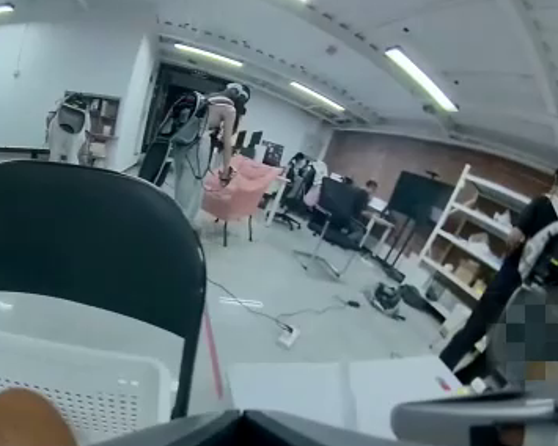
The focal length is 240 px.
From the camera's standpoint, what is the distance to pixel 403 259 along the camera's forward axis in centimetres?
396.2

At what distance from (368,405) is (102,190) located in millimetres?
721

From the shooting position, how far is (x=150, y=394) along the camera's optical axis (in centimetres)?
20.0

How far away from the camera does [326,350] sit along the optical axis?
1297 mm

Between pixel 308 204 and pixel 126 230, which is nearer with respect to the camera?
pixel 126 230

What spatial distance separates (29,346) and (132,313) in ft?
0.447

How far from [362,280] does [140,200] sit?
3.004 metres

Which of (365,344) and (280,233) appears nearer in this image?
(365,344)

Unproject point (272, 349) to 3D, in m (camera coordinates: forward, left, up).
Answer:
(1.133, 0.018, -0.663)

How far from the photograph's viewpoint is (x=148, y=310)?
26.3cm

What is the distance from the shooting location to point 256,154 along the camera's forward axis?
334.5cm

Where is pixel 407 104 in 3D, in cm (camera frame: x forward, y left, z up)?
(418.3, -232.9, 223.3)

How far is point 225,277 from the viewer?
1.687m

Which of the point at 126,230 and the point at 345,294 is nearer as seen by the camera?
the point at 126,230

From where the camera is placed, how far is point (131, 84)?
313.1cm

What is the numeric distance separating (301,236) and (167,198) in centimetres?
355.0

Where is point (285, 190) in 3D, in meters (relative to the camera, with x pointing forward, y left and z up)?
(4.049, -0.106, 0.533)

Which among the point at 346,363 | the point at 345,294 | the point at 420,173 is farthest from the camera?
the point at 420,173

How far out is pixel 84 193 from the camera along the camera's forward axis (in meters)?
0.250

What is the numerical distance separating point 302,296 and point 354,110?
190.20 inches

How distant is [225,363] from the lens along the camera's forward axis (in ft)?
3.003

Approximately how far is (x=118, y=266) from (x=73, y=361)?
0.433ft

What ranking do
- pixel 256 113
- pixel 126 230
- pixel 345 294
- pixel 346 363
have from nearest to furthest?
pixel 126 230 < pixel 346 363 < pixel 345 294 < pixel 256 113
